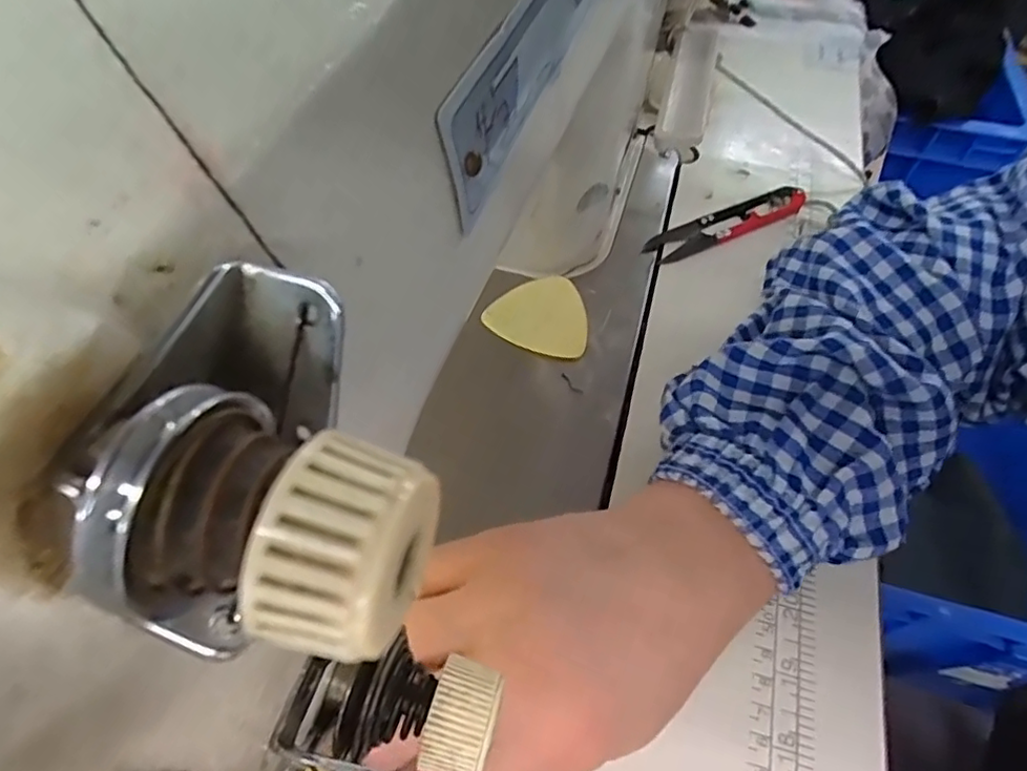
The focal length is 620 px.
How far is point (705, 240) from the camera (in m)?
0.368
